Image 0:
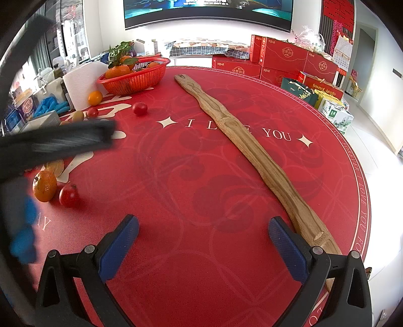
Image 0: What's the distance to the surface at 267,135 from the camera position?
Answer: about 181 mm
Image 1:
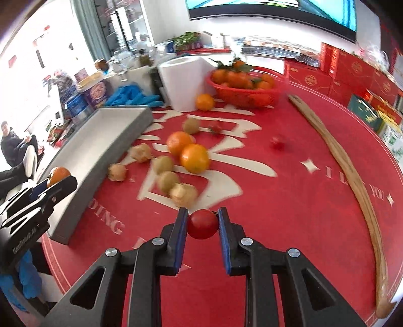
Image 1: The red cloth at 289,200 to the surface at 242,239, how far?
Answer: about 109 mm
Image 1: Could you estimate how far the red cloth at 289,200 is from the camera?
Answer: about 154 mm
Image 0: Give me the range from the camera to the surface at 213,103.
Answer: about 212 mm
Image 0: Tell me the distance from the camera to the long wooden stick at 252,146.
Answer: about 156 mm
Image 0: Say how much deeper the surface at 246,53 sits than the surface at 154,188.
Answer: about 1008 mm
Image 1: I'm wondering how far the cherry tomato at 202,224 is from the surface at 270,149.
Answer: about 152 mm
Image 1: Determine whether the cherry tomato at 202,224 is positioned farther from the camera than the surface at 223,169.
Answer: no
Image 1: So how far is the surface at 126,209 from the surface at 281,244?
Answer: about 185 mm
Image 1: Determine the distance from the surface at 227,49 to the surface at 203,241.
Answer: about 1756 mm
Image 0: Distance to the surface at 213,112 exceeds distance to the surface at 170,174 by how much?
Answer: about 54 mm
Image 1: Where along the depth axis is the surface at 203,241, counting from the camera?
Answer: about 145 mm
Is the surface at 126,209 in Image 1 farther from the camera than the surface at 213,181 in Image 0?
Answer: yes
